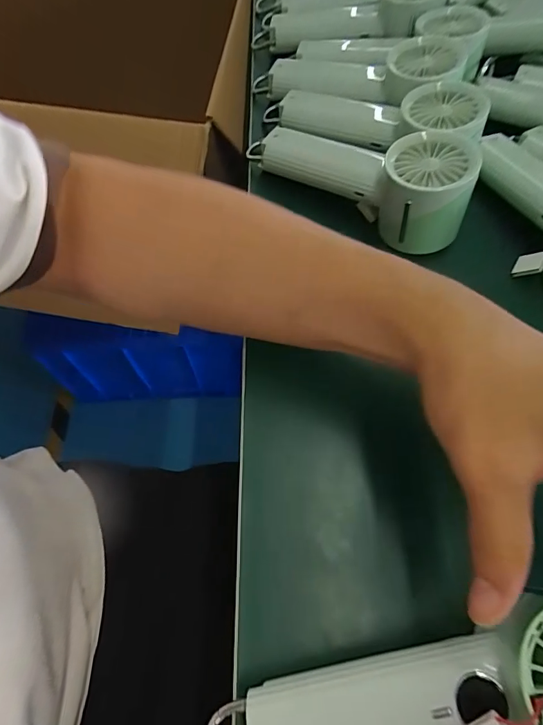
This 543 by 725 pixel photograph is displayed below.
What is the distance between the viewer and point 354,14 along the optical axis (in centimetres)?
41.3

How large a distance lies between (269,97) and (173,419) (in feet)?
2.76

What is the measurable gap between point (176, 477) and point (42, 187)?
39.2cm

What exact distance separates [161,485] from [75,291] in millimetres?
322

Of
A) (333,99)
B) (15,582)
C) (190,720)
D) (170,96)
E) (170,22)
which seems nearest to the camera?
(15,582)

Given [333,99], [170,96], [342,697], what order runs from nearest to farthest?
[342,697] < [333,99] < [170,96]

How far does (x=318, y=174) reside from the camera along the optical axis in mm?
326

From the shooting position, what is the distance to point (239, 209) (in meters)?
0.22

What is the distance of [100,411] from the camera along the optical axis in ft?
3.53

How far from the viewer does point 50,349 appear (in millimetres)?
839

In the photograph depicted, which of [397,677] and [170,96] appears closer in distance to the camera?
[397,677]

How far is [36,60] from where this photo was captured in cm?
100.7

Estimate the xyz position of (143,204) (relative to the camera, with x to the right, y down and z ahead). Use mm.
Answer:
(-70, -87, 223)

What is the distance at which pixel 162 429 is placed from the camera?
108.2cm

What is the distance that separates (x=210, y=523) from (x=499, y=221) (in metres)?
0.46

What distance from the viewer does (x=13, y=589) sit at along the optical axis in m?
0.23

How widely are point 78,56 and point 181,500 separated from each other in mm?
1021

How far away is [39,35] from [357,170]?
1.07m

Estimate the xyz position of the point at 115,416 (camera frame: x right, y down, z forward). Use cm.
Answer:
(-41.6, 14.5, 107.9)

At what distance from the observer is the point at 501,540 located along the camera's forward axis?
0.16 metres

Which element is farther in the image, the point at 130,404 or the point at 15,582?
the point at 130,404

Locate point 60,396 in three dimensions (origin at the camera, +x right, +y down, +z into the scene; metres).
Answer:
(-0.553, 0.088, 1.059)
